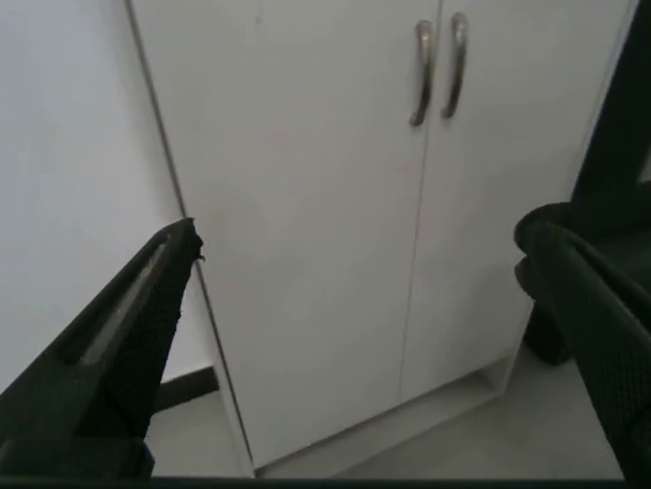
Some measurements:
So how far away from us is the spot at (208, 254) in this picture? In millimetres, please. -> 428 millimetres.
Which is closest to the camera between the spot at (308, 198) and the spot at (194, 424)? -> The spot at (308, 198).
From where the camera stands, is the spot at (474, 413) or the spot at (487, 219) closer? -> The spot at (487, 219).
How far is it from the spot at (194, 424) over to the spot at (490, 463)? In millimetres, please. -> 584 millimetres.
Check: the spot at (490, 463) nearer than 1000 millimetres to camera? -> Yes.
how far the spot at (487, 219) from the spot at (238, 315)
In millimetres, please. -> 361 millimetres.
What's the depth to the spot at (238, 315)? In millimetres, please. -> 490 millimetres.
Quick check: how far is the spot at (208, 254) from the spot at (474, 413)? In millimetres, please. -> 731 millimetres.
